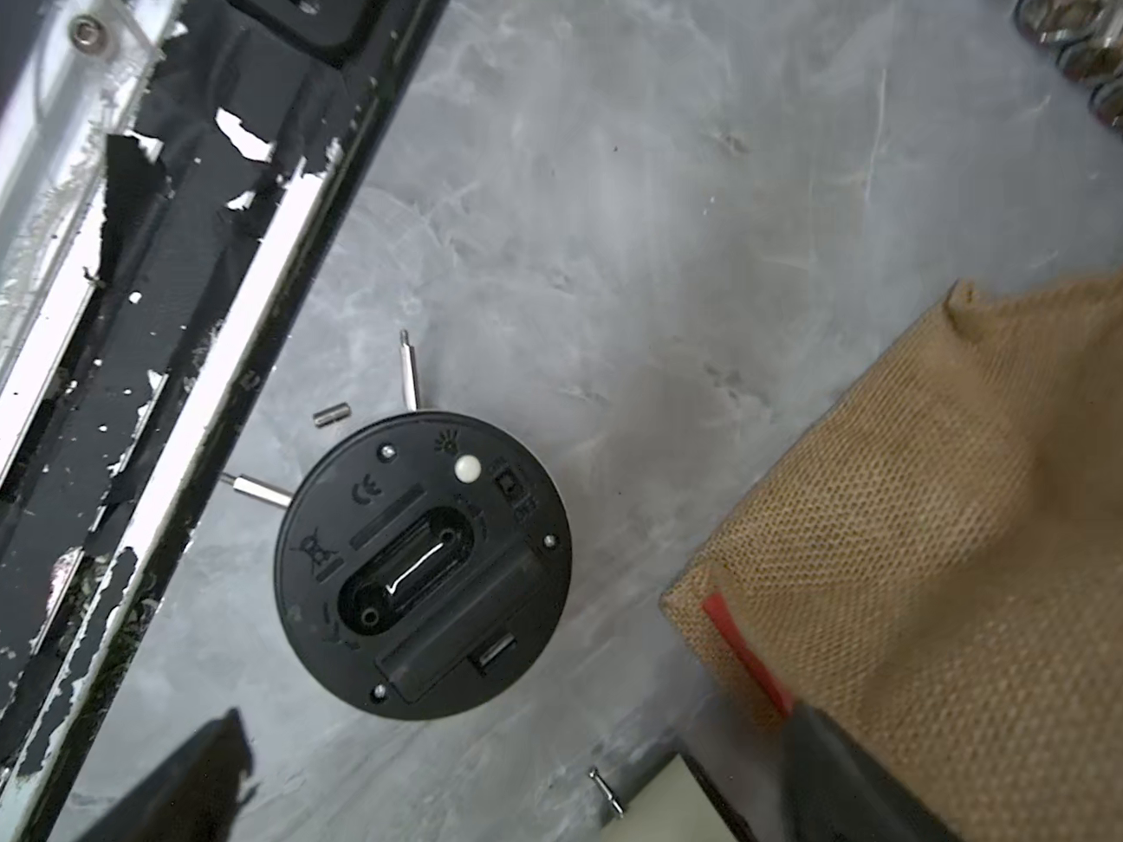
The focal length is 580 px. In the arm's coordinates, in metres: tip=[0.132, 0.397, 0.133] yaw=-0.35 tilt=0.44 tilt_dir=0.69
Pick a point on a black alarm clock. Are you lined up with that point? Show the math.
Black alarm clock: at (425, 566)
Going straight down, the gripper lands at: (439, 578)
Offset right in the picture ~ -0.004 m
Offset up in the picture ~ 0.004 m
Picture right, in the arm's axes = (cos(yaw), sin(yaw)) = (cos(-0.35), sin(-0.35)) = (0.939, -0.343)
Picture up, in the arm's axes = (-sin(yaw), cos(yaw)) = (0.343, 0.939)
Move = offset right * picture right + offset up * picture up = -0.004 * (0.939, -0.343) + 0.004 * (0.343, 0.939) = (-0.002, 0.005) m
Target = tip + move = (0.132, 0.397) + (-0.002, 0.005) = (0.130, 0.402) m
Length of the move = sqrt((-0.002)**2 + 0.005**2) = 0.005 m
Lined up (within 0.02 m)? 0.005 < 0.02, so yes
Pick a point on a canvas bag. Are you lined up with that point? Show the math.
Canvas bag: at (1021, 533)
Going straight down, the gripper lands at: (439, 578)
Offset right in the picture ~ 0.167 m
Offset up in the picture ~ 0.014 m
Picture right, in the arm's axes = (cos(yaw), sin(yaw)) = (cos(-0.35), sin(-0.35)) = (0.939, -0.343)
Picture up, in the arm's axes = (-sin(yaw), cos(yaw)) = (0.343, 0.939)
Move = offset right * picture right + offset up * picture up = 0.167 * (0.939, -0.343) + 0.014 * (0.343, 0.939) = (0.162, -0.044) m
Target = tip + move = (0.132, 0.397) + (0.162, -0.044) = (0.294, 0.353) m
Length of the move = sqrt(0.162**2 + (-0.044)**2) = 0.168 m
Lined up (within 0.02 m)? 0.168 >= 0.02, so no
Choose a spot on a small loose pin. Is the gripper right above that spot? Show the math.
Small loose pin: at (334, 413)
Going straight down, the gripper lands at: (439, 578)
Offset right in the picture ~ -0.031 m
Offset up in the picture ~ 0.043 m
Picture right, in the arm's axes = (cos(yaw), sin(yaw)) = (cos(-0.35), sin(-0.35)) = (0.939, -0.343)
Picture up, in the arm's axes = (-sin(yaw), cos(yaw)) = (0.343, 0.939)
Move = offset right * picture right + offset up * picture up = -0.031 * (0.939, -0.343) + 0.043 * (0.343, 0.939) = (-0.014, 0.051) m
Target = tip + move = (0.132, 0.397) + (-0.014, 0.051) = (0.118, 0.448) m
Length of the move = sqrt((-0.014)**2 + 0.051**2) = 0.053 m
Lined up (within 0.02 m)? 0.053 >= 0.02, so no
